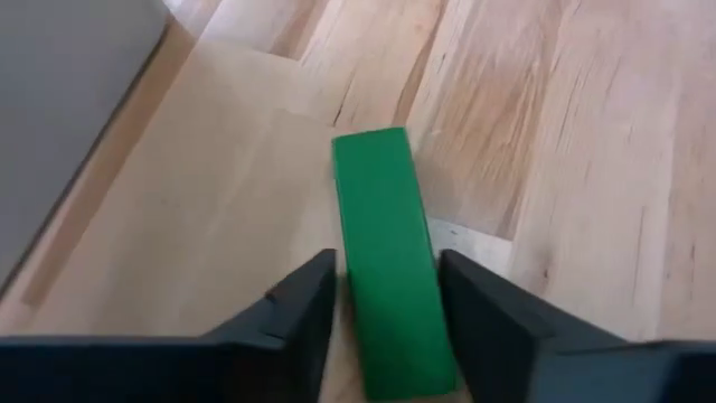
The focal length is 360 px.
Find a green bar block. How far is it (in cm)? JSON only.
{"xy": [401, 328], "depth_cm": 9.2}
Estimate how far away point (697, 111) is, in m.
0.122
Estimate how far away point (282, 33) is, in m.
0.142
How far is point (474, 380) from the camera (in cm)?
8.3
